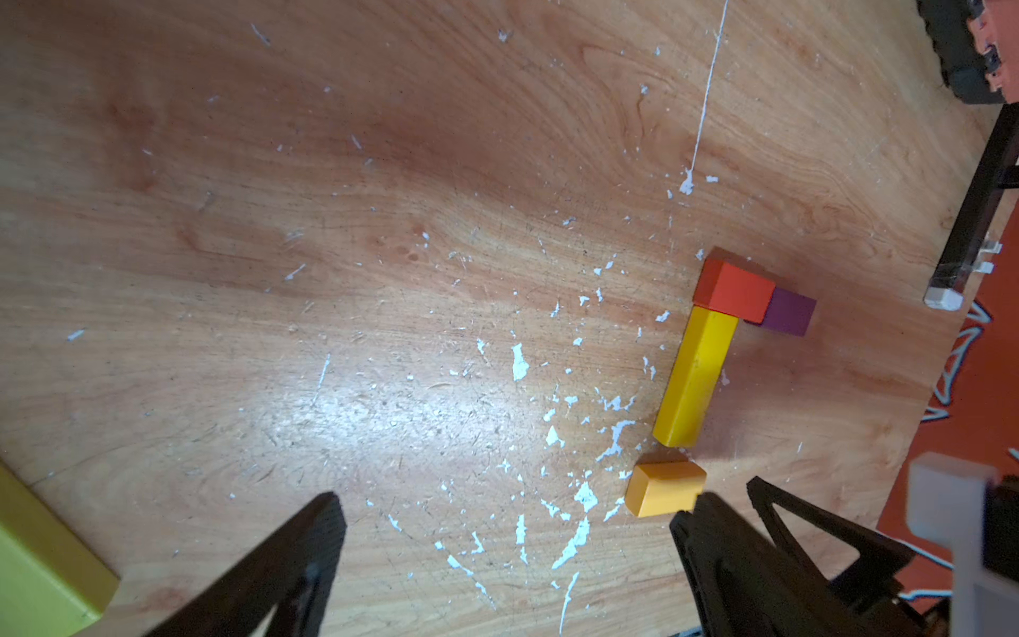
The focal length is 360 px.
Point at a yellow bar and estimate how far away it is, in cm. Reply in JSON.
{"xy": [709, 326], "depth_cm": 23.0}
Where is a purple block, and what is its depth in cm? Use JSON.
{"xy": [791, 308], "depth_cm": 26.1}
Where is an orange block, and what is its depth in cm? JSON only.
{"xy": [730, 290], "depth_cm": 22.9}
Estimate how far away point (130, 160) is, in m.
0.112
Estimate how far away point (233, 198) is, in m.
0.125
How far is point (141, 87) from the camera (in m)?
0.109
